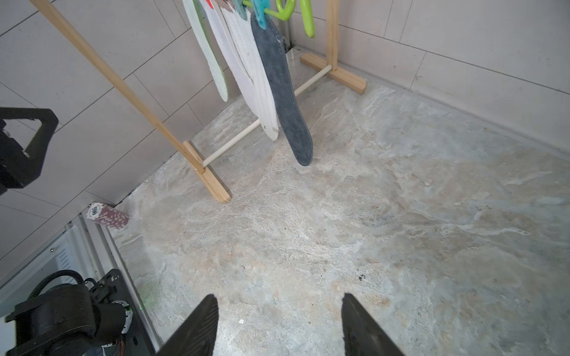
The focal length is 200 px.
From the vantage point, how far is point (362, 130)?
464 millimetres

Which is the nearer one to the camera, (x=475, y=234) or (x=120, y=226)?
(x=475, y=234)

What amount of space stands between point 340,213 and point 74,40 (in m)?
0.46

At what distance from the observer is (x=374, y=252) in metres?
0.35

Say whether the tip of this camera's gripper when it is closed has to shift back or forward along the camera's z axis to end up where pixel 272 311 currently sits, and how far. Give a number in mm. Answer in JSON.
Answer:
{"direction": "forward", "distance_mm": 254}

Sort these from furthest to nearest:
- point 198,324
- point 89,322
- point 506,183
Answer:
point 506,183, point 89,322, point 198,324

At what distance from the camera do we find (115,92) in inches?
17.89

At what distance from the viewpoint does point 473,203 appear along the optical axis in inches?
13.83

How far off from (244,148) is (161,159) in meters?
0.28

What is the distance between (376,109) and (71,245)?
81.4 cm

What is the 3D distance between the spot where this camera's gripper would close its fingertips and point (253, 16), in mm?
303

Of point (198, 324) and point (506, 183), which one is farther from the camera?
point (506, 183)

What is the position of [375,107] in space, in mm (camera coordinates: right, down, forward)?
(243, -184, 484)

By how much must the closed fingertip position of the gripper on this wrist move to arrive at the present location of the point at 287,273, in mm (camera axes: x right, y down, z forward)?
(21, 95, 274)

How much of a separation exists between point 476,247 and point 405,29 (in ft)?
1.35

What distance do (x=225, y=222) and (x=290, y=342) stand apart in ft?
0.79

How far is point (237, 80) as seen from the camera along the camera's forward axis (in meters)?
0.46

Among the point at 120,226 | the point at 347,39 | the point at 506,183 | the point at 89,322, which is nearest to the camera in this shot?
the point at 89,322

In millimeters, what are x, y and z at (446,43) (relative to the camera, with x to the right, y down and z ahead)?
(326, -259, 381)

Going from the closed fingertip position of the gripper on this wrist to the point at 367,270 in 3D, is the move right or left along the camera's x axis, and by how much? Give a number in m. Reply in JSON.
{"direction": "right", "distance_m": 0.158}

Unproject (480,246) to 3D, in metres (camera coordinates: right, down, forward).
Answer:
(0.334, 0.087, 0.323)

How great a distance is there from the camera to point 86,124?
1.468ft

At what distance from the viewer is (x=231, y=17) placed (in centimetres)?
31.7

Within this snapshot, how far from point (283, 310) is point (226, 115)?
487 mm

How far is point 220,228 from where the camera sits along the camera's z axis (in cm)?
43.6

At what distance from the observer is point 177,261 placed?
1.394ft

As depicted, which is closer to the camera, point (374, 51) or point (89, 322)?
point (89, 322)
